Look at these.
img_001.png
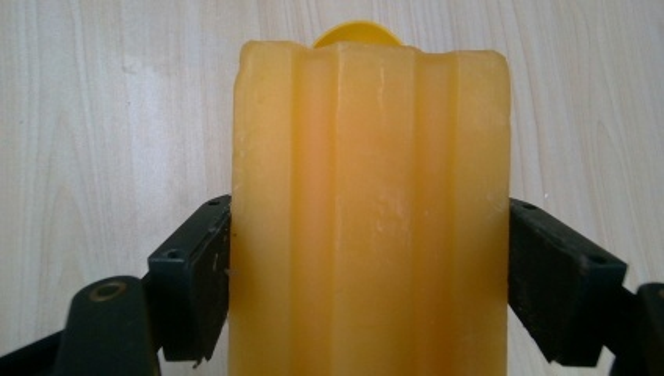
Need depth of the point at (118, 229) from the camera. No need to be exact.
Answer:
Somewhere near 8 inches.
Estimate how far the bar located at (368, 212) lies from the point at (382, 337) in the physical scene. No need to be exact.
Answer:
Just about 1 inch.
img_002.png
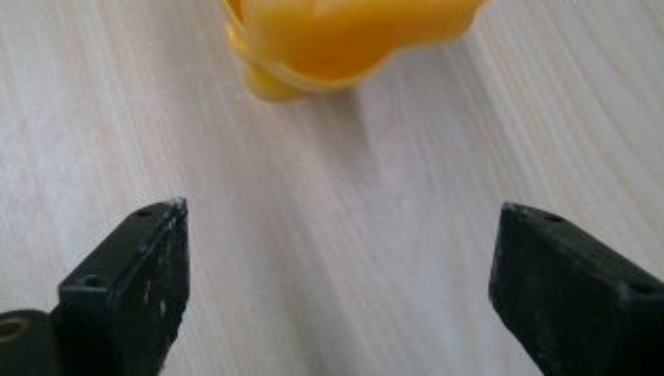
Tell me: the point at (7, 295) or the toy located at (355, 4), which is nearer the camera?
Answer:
Pretty sure it's the toy located at (355, 4).
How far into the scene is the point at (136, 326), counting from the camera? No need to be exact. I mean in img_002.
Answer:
It's about 3 inches away.
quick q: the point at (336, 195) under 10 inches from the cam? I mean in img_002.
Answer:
yes
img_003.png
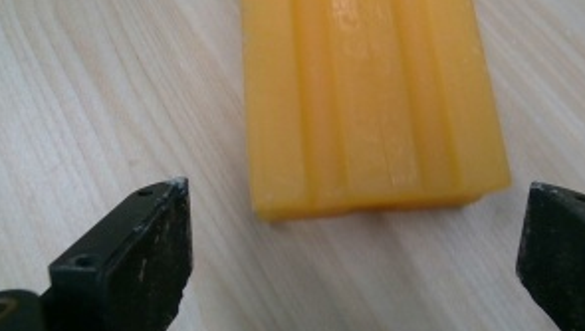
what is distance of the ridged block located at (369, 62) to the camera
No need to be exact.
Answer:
The depth is 5 inches.
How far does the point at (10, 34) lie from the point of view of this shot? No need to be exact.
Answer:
It's roughly 6 inches from the lens.
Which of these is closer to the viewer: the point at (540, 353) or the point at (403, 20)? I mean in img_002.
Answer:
It looks like the point at (540, 353) is nearer.
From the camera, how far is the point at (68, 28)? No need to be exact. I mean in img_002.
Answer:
Looks like 8 inches.
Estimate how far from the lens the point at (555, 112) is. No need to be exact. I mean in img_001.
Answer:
The camera is 9 inches from the point at (555, 112).
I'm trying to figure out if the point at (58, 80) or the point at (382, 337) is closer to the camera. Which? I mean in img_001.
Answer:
The point at (382, 337), by the look of it.
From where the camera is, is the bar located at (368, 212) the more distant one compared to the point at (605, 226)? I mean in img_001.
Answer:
no
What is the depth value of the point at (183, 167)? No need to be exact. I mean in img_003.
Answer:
Close to 6 inches.
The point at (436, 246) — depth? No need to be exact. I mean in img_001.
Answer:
3 inches.
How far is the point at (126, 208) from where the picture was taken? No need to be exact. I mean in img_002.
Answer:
It's about 7 inches away.
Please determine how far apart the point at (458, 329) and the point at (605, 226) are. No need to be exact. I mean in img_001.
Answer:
Estimated: 9 inches.
